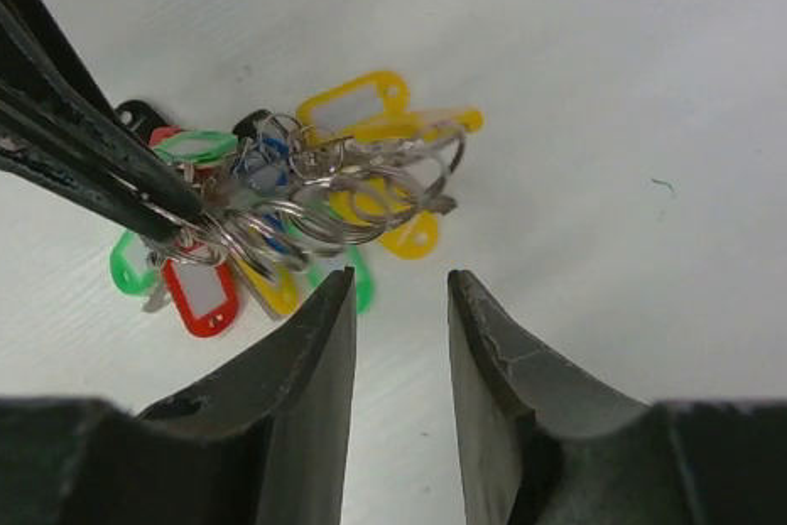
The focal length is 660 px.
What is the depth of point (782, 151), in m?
0.262
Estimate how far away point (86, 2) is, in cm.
28.6
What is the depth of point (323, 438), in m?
0.092
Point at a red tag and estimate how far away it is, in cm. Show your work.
Position in the image: (201, 289)
Edge pixels: (176, 303), (233, 284)
Size in pixels = √((233 - 176)² + (303 - 284)²) = 60 px
True size ≈ 2.3 cm
Depth = focal length · true size / size in pixels = 660 · 2.3 / 60 = 25.3 cm
